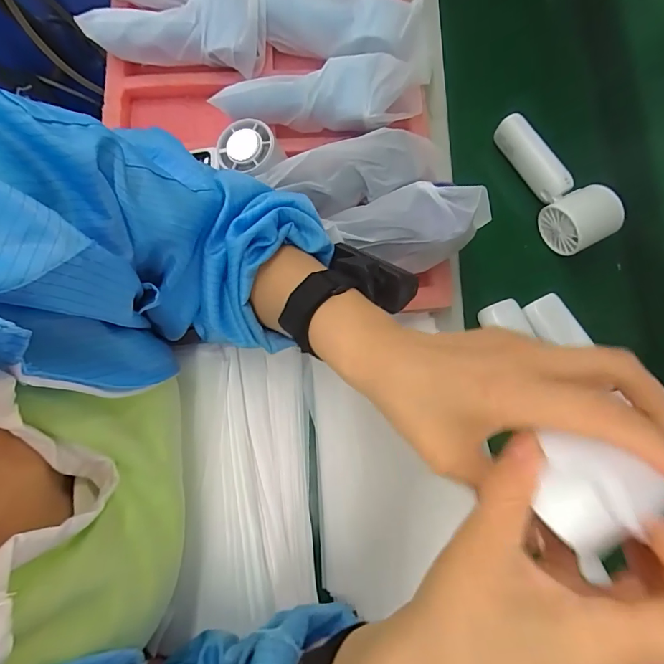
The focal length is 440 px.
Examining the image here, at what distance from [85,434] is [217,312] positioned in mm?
113

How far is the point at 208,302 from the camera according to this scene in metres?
0.31

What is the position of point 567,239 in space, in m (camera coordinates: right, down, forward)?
(0.232, -0.094, 0.422)

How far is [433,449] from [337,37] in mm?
407

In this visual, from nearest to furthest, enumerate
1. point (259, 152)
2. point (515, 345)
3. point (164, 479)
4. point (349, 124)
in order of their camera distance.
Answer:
point (515, 345)
point (164, 479)
point (259, 152)
point (349, 124)

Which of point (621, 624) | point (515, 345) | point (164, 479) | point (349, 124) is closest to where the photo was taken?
point (621, 624)

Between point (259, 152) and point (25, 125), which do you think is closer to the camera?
point (25, 125)

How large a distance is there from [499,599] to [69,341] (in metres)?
0.23

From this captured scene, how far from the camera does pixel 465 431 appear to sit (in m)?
0.23

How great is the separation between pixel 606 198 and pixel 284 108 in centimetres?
31.7

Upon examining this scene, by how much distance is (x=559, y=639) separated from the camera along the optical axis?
181mm

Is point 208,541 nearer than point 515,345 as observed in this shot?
No

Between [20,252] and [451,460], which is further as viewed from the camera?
[451,460]

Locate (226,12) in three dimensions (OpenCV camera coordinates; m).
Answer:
(-0.104, -0.317, 0.395)

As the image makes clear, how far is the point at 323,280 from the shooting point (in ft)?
0.97

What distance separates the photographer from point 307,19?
421 mm

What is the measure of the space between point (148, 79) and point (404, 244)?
1.054ft

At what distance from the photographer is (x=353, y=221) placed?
371 millimetres

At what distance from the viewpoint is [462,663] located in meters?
0.20

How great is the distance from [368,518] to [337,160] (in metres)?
0.31

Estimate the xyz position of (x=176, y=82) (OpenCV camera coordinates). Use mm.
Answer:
(-163, -263, 427)

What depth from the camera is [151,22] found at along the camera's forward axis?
0.39 m

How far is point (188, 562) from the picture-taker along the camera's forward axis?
0.36m
